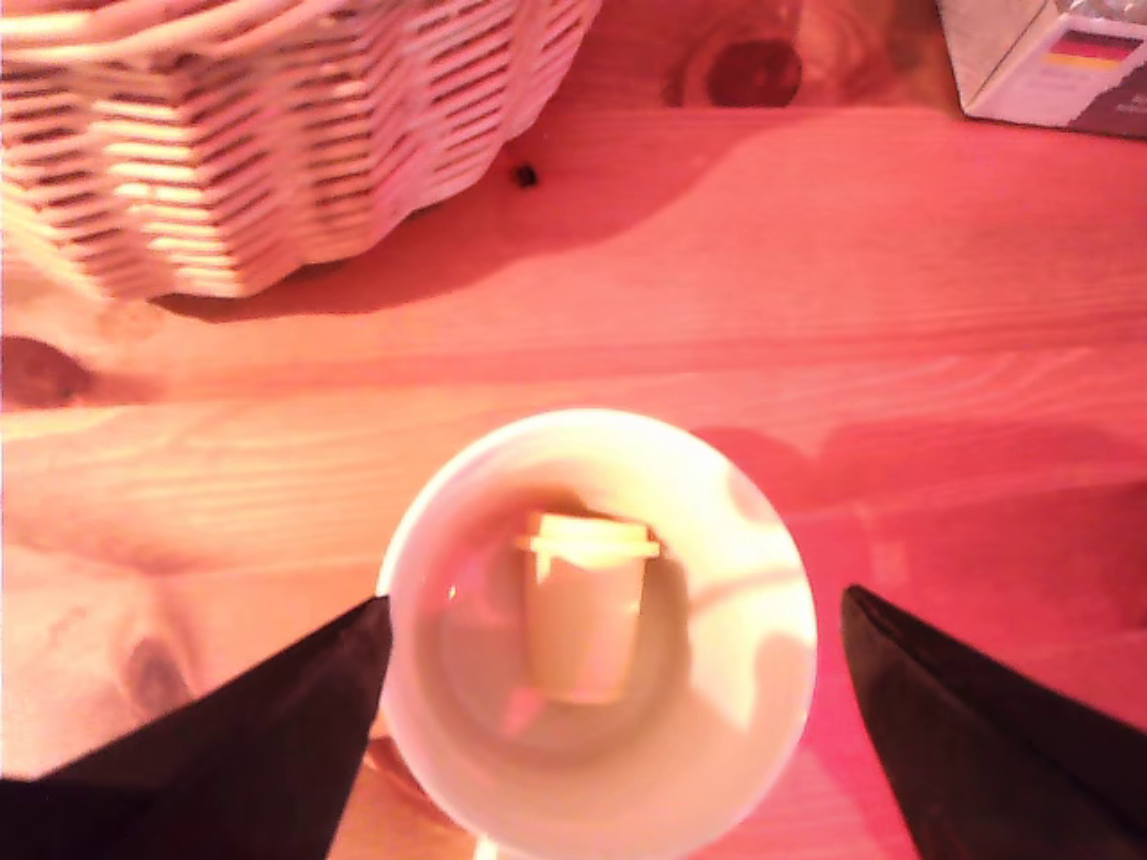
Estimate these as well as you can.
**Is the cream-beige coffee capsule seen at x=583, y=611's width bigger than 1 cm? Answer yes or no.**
yes

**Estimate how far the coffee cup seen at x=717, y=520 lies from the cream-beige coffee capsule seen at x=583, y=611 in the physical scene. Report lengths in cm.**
4.0 cm

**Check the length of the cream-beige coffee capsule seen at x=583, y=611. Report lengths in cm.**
4.2 cm

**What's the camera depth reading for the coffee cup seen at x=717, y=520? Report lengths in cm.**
16.7 cm

